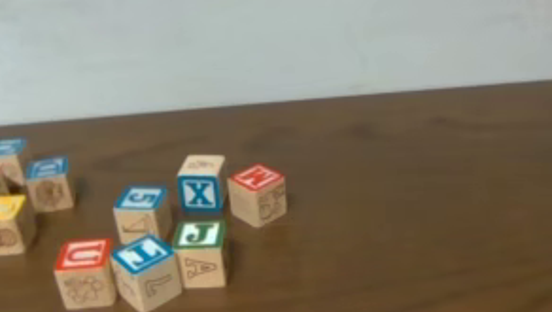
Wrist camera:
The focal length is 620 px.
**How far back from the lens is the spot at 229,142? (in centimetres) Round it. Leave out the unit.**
55

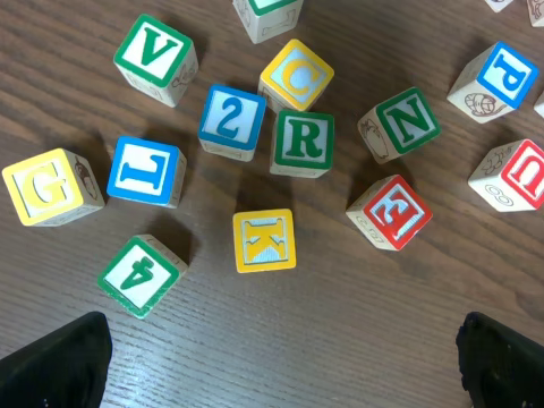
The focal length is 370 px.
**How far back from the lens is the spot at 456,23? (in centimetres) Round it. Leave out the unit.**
24

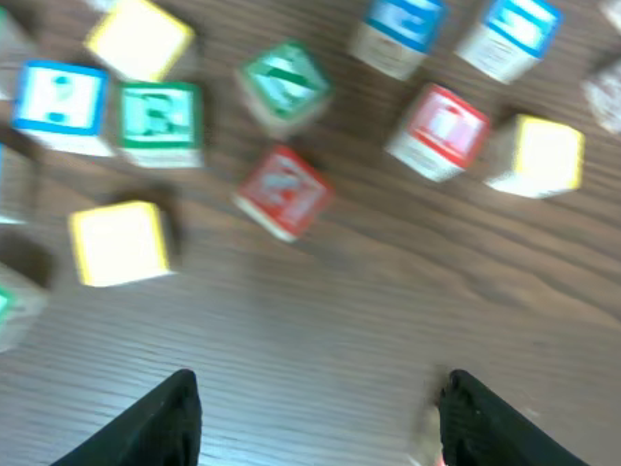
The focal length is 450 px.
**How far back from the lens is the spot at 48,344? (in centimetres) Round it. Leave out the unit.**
20

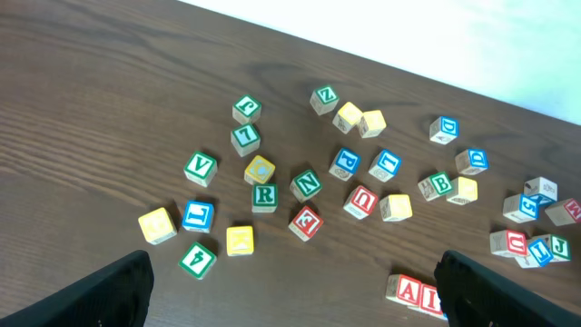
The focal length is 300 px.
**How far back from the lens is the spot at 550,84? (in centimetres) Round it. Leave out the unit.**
49

